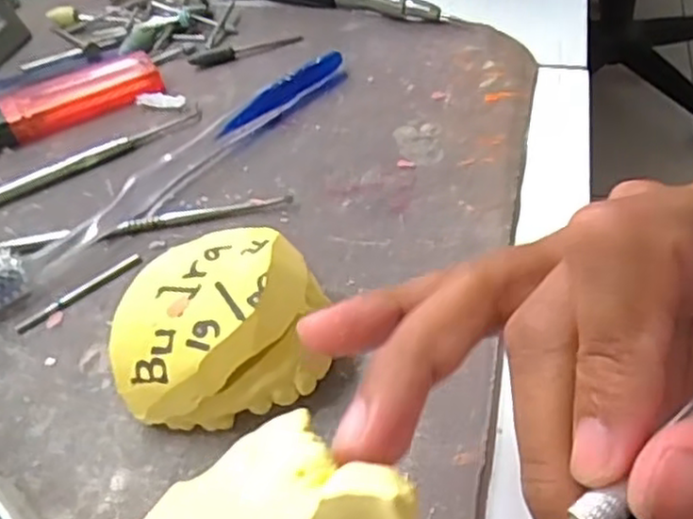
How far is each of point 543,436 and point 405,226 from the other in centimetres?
13.8

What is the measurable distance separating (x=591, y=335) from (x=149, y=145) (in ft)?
0.762

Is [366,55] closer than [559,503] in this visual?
No

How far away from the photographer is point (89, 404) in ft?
0.741

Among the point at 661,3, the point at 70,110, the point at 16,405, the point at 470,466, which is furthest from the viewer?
the point at 661,3

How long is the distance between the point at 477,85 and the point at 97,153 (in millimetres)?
158

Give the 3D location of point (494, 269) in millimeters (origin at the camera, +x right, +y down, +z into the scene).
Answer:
(33, 2, 153)

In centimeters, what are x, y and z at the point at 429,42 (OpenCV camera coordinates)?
(4.0, -10.2, 33.4)

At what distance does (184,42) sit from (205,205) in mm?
112

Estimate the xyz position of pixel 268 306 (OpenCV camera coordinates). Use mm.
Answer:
(-20, 13, 198)

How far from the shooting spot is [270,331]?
0.646 ft

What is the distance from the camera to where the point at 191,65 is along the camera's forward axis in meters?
0.337

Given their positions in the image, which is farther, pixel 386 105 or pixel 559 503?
pixel 386 105

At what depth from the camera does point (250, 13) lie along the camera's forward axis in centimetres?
36.4

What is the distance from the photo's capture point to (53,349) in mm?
241

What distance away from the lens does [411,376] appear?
0.135 meters

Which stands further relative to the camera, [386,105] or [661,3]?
[661,3]

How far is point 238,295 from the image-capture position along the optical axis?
0.653 feet

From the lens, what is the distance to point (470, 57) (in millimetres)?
323

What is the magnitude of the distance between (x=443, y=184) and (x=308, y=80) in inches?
3.23

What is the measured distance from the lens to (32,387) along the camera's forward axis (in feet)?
0.764

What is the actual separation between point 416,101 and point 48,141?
5.98 inches

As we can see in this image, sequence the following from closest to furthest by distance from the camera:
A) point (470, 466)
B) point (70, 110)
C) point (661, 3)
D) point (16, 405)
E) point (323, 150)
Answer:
1. point (470, 466)
2. point (16, 405)
3. point (323, 150)
4. point (70, 110)
5. point (661, 3)
